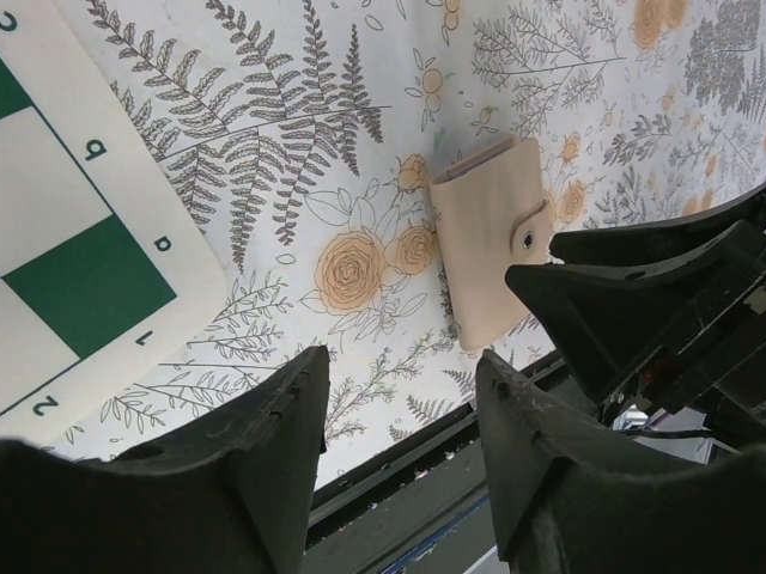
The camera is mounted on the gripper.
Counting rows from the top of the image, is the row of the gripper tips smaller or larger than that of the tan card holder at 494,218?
The row number is larger for the gripper tips.
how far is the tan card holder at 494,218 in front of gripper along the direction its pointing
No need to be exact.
The tan card holder at 494,218: 13 cm.
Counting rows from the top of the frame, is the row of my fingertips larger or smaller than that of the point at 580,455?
The row number is smaller for the fingertips.
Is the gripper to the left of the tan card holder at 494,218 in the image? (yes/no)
yes
